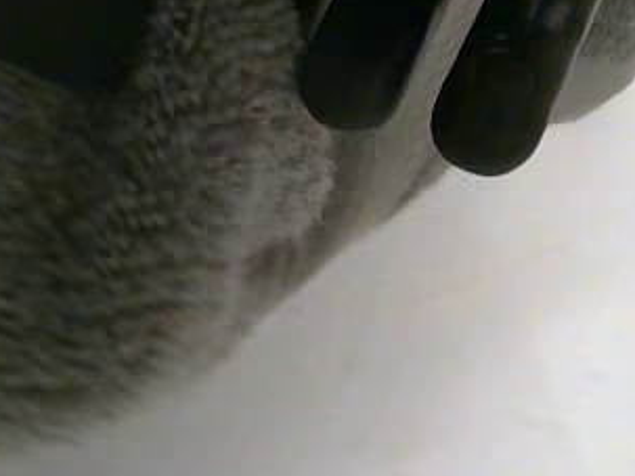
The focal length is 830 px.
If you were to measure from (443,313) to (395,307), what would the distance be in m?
0.015

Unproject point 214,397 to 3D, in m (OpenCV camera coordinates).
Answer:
(-0.023, 0.035, 0.184)

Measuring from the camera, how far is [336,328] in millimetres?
203

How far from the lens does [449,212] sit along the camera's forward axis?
0.230 meters

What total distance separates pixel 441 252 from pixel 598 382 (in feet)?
0.200

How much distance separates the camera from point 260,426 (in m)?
0.188

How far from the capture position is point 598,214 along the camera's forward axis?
0.261 m

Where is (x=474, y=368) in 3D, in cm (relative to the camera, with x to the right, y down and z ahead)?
(4.0, 3.3, 22.1)

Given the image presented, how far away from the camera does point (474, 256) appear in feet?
0.757

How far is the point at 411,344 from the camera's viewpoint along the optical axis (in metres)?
0.213

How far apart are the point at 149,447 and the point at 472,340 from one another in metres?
0.091

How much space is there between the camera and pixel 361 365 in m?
0.204

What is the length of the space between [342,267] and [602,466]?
0.093 metres

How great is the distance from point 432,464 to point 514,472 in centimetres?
2.6

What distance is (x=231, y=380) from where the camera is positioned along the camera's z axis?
18.7 cm

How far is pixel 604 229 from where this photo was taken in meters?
0.261

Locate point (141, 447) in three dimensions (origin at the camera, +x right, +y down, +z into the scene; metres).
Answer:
(-0.037, 0.044, 0.175)
